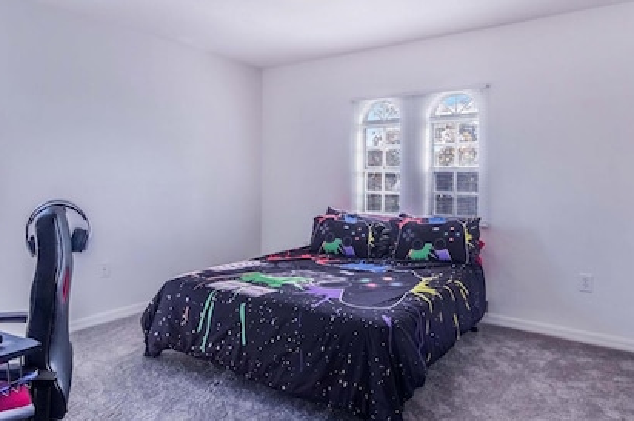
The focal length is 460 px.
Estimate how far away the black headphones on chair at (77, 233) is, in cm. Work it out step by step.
Edge pixels: (24, 227), (91, 227)
Physical size ≈ 25.1 cm
Apparent size = 91 - 24 = 67 px
Distance = focal length × physical size / apparent size = 460 × 25.1 / 67 = 172.3 cm
